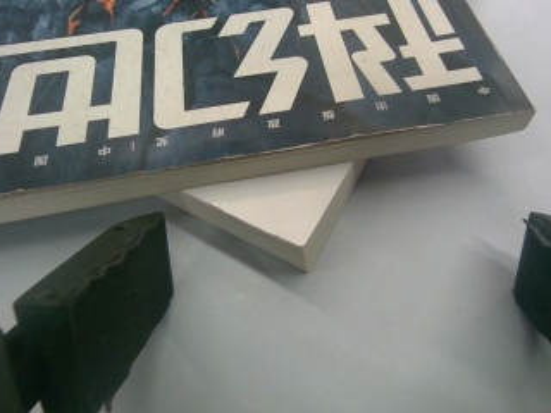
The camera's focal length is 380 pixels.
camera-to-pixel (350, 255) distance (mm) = 100
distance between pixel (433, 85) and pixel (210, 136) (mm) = 57
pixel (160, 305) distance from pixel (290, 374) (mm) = 34
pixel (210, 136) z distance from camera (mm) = 90
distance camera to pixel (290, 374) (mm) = 88
